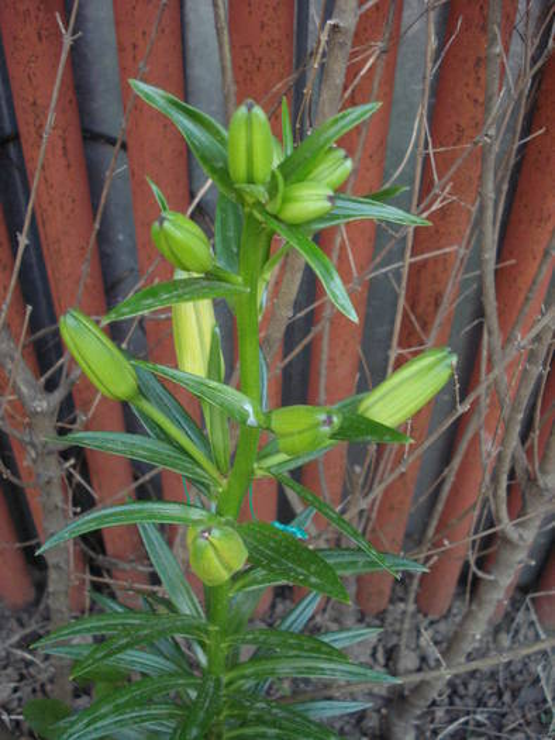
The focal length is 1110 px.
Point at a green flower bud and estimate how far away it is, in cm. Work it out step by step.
Position in the image: (193, 333)
Opposite edges: (183, 272), (195, 374)
Span in the image = sqrt((195 - 183)^2 + (374 - 272)^2) = 103 px
Real span ≈ 5.7 cm
Depth = focal length * real span / span in the image = 1110 * 5.7 / 103 = 61.4 cm
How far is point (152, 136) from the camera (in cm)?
86.7
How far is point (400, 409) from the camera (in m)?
0.576
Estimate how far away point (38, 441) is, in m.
0.883
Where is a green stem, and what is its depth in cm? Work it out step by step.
Position in the image: (248, 436)
Opposite edges: (214, 673), (257, 220)
Span in the image = sqrt((257 - 214)^2 + (673 - 220)^2) = 455 px
Real span ≈ 23.3 cm
Depth = focal length * real span / span in the image = 1110 * 23.3 / 455 = 56.8 cm
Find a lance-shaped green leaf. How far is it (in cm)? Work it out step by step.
Position in the image: (335, 561)
Opposite edges: (234, 581), (423, 565)
Span in the image = sqrt((423 - 234)^2 + (581 - 565)^2) = 190 px
Real span ≈ 11.8 cm
Depth = focal length * real span / span in the image = 1110 * 11.8 / 190 = 68.9 cm
